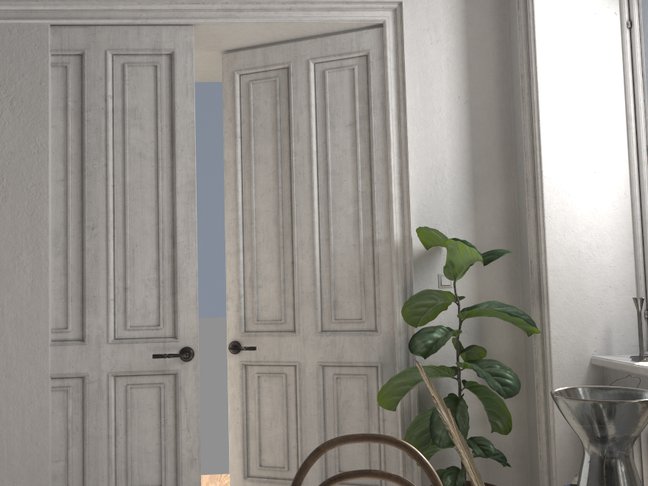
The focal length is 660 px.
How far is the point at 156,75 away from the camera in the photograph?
3672mm

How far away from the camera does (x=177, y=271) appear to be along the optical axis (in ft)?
11.7

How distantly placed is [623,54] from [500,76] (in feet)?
2.11

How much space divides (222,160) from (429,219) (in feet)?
135

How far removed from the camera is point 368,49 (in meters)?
3.77

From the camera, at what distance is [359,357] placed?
3667mm

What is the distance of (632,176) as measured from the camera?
336 cm

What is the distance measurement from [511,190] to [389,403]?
4.52ft

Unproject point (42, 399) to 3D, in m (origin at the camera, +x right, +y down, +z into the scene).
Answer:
(-1.49, 0.83, 3.45)

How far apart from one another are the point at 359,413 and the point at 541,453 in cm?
97

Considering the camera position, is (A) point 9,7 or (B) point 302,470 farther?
(A) point 9,7

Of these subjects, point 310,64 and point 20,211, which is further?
point 310,64

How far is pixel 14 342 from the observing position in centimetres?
346

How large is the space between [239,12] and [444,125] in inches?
51.6

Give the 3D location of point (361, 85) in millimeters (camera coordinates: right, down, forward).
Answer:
(217, -908, 3791)

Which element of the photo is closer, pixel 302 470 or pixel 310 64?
pixel 302 470

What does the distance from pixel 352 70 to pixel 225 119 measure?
0.84m

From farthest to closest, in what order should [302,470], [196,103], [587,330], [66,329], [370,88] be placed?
[196,103] > [370,88] > [66,329] > [587,330] > [302,470]

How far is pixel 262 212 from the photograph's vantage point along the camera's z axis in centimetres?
395

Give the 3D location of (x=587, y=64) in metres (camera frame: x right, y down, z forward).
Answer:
(1.36, -0.92, 3.41)

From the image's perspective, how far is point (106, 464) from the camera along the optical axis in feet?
11.4

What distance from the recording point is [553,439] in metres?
3.25

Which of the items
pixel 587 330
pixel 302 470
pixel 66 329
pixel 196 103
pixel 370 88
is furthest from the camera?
pixel 196 103
